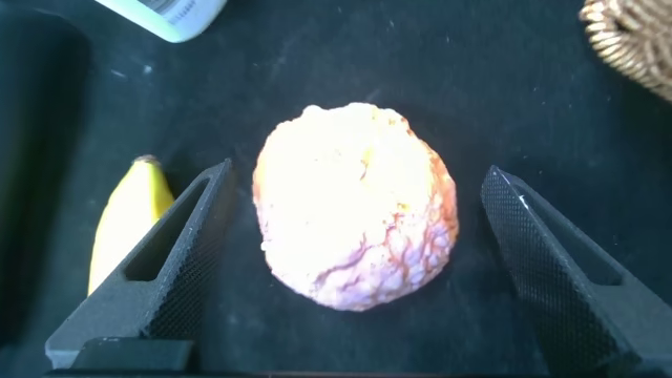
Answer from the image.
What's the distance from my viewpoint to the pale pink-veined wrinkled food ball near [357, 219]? 3.8 inches.
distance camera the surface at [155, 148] 6.2 inches.
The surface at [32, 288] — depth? 6.9 inches.
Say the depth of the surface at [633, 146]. 5.3 inches.
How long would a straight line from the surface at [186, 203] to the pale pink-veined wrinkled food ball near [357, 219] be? 2.0 inches.
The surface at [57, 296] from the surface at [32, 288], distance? 0.5 inches.
